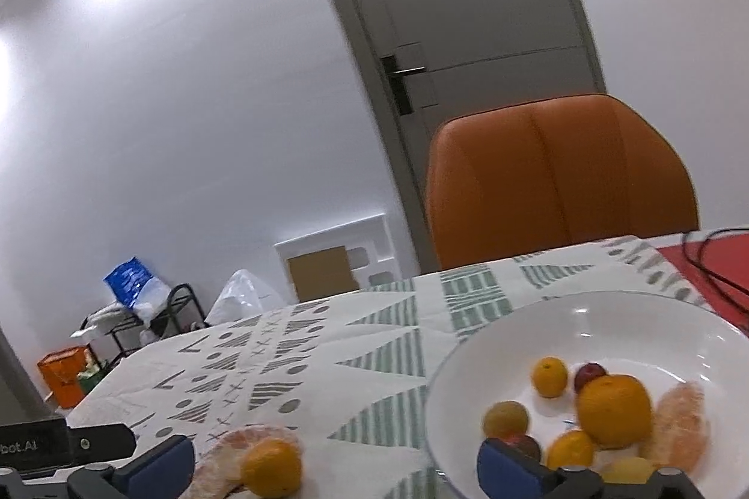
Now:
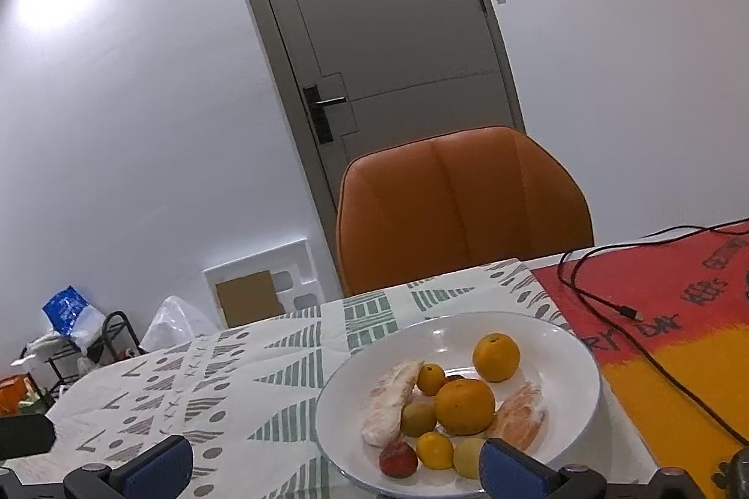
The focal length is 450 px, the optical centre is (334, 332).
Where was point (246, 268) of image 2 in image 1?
[320, 243]
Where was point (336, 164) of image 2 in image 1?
[417, 136]
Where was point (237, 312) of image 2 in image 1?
[309, 290]
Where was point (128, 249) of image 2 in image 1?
[196, 221]
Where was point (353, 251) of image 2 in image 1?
[446, 220]
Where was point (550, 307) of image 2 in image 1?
[691, 291]
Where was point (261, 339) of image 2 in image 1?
[344, 315]
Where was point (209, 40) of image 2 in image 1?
[279, 7]
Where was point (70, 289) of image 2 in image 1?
[134, 260]
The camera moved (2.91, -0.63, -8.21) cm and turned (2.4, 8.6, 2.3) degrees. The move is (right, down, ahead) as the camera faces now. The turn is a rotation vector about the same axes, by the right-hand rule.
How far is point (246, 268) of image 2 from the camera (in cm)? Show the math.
Match in image 1: (320, 243)
Lens distortion: small
Corrected for the turn = (320, 243) rotated by (-2.4, -8.6, -2.3) degrees = (249, 263)
Shift in y = 263 − 268 = -5 px, too small to triangulate
Depth by eye ≈ 179.8 cm
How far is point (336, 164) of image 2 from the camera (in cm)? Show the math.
Match in image 1: (417, 136)
Lens distortion: too large to triangulate
Depth by eye ≈ 163.8 cm
